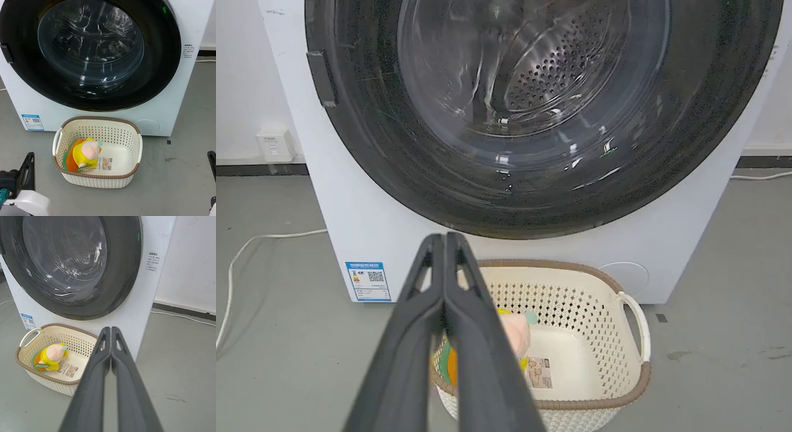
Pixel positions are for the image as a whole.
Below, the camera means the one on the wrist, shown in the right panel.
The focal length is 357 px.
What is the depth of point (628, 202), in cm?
47.2
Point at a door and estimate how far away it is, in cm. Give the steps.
Location: (354, 128)
Opposite edges: (322, 103), (747, 103)
Span in pixels = 747 - 322 = 425 px
True span ≈ 48.2 cm
Distance from the camera = focal length · true span / span in pixels = 357 · 48.2 / 425 = 40.5 cm
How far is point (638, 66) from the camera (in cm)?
43.3
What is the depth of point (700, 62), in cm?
37.3
